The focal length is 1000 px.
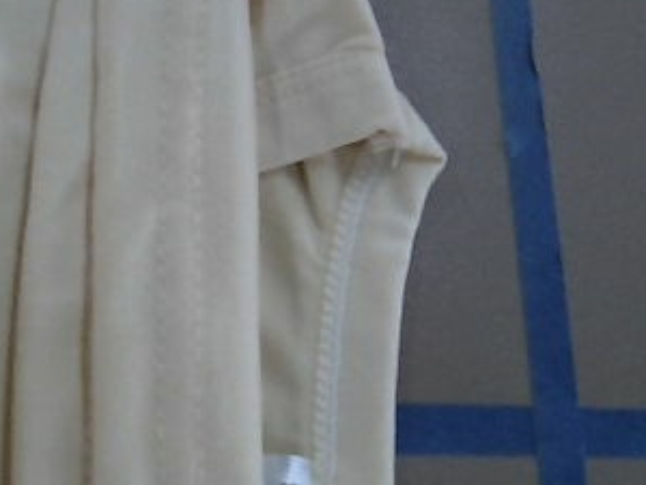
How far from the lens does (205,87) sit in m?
0.189

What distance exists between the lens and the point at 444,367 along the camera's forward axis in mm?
196

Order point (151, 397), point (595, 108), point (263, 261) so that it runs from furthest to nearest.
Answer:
point (595, 108) > point (263, 261) > point (151, 397)

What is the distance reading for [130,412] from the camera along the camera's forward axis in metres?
0.164

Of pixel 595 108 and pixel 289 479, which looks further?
pixel 595 108

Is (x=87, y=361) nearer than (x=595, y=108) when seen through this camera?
Yes

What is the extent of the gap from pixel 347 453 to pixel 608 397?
5.8 cm

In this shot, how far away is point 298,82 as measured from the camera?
20.1 centimetres

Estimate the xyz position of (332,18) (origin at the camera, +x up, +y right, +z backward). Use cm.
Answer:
(4.5, 0.2, -20.6)

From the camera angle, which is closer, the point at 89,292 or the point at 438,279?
the point at 89,292

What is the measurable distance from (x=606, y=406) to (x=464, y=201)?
50mm

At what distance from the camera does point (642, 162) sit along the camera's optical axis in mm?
224

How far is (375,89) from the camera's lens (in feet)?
0.655

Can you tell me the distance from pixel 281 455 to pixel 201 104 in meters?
0.067

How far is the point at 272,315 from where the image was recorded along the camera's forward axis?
188mm

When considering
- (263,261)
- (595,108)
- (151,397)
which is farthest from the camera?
(595,108)

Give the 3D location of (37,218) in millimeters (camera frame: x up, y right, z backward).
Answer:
(4, -51, -174)

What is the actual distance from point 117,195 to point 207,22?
40 millimetres

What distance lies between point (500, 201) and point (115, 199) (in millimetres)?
81

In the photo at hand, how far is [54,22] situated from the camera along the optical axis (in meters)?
0.189

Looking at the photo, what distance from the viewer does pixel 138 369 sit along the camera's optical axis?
0.167 m

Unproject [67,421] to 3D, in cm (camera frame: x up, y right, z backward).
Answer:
(-3.0, -4.3, -16.4)

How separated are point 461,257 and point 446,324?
15mm
